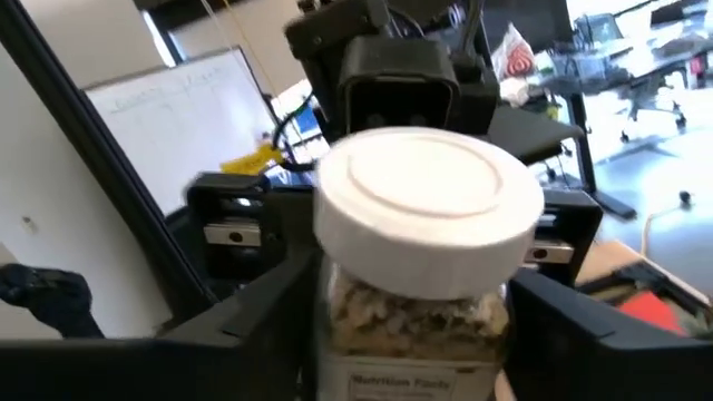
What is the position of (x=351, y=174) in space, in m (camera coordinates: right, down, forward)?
(-0.002, -0.005, 0.070)

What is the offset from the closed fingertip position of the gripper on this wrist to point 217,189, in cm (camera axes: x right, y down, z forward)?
(-7.4, -2.4, 4.8)

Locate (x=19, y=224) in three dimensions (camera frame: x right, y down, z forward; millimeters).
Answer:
(-1573, 101, 1641)

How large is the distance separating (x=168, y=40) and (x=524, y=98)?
2.957 metres

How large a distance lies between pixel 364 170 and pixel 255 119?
3296 millimetres

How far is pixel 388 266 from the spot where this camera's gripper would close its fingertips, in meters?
0.048

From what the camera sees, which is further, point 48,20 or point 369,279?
point 48,20

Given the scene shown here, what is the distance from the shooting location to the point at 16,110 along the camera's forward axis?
1791mm

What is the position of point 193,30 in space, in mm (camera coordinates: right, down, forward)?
(-1432, -1453, 3031)

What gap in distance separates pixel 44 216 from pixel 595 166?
11.669ft

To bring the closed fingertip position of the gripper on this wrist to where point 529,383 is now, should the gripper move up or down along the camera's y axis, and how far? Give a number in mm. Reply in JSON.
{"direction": "down", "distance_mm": 20}

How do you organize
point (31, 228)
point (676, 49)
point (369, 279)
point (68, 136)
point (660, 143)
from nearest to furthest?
point (369, 279) < point (68, 136) < point (31, 228) < point (676, 49) < point (660, 143)

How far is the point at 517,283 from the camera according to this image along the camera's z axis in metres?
0.081

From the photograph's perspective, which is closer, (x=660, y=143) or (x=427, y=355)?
(x=427, y=355)

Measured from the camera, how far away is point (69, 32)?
7.999 feet

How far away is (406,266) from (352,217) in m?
0.012

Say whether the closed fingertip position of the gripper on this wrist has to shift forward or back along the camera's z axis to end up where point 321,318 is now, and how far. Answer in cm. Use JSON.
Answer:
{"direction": "back", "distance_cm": 3.1}

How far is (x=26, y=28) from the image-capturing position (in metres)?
0.421

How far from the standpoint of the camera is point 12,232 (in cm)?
159.6

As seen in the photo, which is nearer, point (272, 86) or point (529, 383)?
point (529, 383)

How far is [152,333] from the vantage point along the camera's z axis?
2701 mm

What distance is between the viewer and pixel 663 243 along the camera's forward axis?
70.85 inches

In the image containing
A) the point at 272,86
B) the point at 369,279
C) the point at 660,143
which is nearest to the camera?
the point at 369,279

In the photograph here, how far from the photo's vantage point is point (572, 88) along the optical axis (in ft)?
7.274

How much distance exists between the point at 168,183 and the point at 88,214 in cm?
51.1

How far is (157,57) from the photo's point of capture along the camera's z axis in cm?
284.7

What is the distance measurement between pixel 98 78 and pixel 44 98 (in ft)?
8.820
